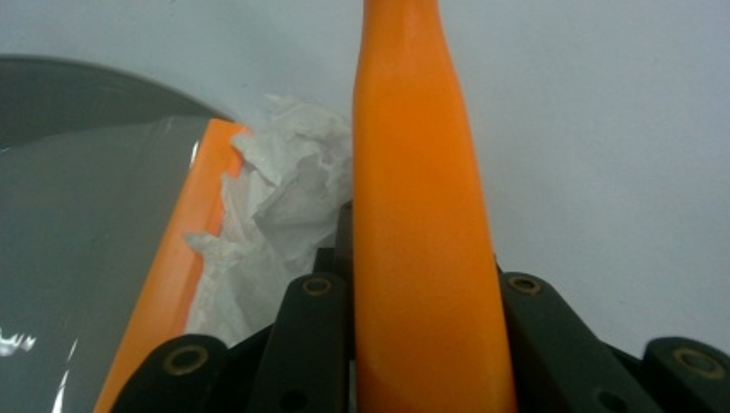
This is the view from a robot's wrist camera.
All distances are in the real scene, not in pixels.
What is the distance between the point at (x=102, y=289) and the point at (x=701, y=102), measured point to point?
0.241 m
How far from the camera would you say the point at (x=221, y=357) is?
0.062 m
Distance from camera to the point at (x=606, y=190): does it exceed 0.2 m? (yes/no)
no
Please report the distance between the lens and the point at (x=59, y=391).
0.124 m
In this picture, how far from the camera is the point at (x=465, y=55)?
0.163 m
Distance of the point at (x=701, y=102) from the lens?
0.148 m
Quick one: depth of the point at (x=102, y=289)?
0.135 m
